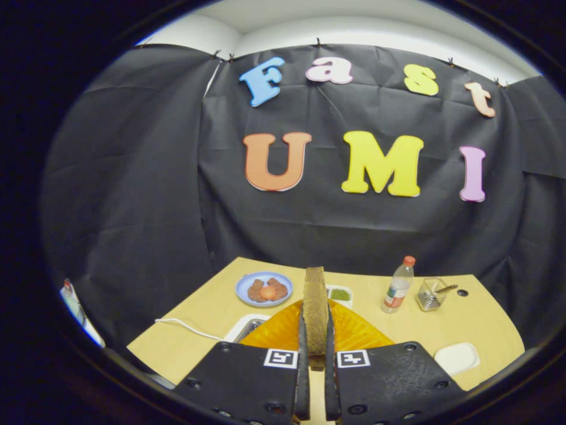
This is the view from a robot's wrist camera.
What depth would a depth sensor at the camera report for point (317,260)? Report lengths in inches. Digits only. 33.7
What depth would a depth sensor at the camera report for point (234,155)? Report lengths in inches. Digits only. 34.6
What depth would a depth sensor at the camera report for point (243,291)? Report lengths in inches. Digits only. 23.7
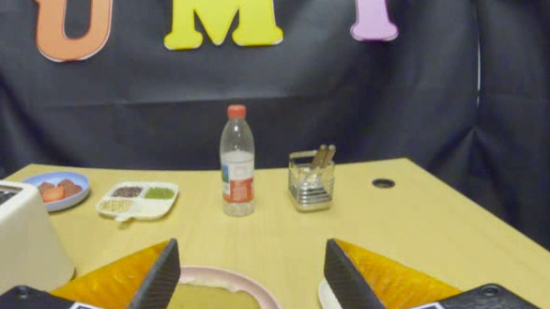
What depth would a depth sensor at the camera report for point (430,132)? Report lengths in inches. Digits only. 36.7
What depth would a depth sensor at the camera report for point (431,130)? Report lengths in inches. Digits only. 36.5
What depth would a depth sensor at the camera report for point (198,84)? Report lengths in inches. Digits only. 32.4
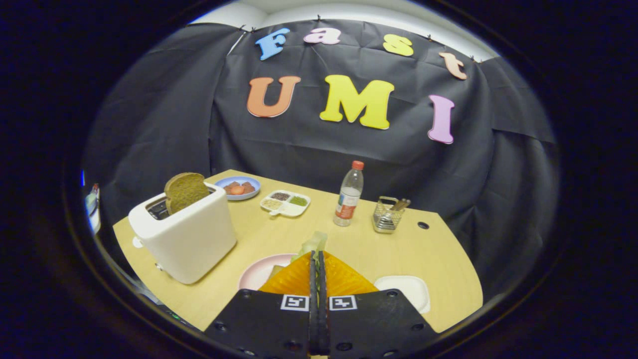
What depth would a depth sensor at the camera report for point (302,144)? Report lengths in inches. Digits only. 31.5
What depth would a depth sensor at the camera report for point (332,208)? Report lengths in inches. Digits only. 23.9
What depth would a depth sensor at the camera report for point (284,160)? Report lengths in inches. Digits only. 32.9
